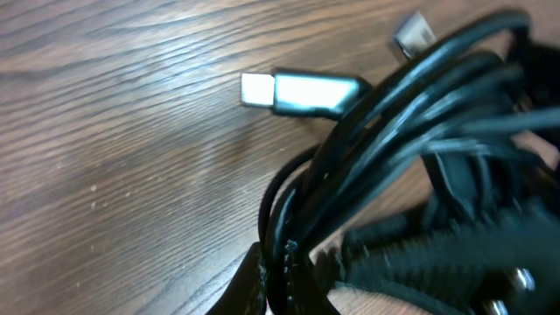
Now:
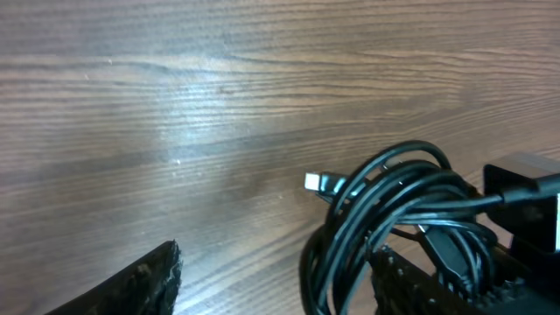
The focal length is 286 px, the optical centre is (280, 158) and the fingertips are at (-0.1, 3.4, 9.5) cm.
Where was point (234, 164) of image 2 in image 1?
[170, 170]
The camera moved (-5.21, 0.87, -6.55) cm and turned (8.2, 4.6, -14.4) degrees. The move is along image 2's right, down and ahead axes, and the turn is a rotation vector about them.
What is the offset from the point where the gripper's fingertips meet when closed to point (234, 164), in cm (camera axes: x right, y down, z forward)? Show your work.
Match in image 1: (170, 170)
Lens distortion: small
Corrected for the turn = (170, 170) rotated by (-8.2, -4.6, 14.4) degrees = (137, 180)
Parallax in x = 137 - 234 = -97 px
Pixels from centre = 137 - 280 = -143 px
Depth = (focal length · move right - pixels from centre · move ahead) / parallax = (286 · (-5.21) - (-143) · (-6.55)) / (-97) = (-1490.06 - 936.65) / (-97) = -2426.71 / (-97) = 25.0 cm
Right of the camera = (x - centre x) · depth / focal length = (234 - 280) · 25.0 / 286 = -4.0 cm
Down from the camera = (y - centre y) · depth / focal length = (164 - 158) · 25.0 / 286 = 0.5 cm
From the fingertips = (right, down, depth) - fingertips = (-4.0, 0.5, 25.0) - (-0.1, 3.4, 9.5) = (-3.9, -2.9, 15.5) cm
Between the fingers? no
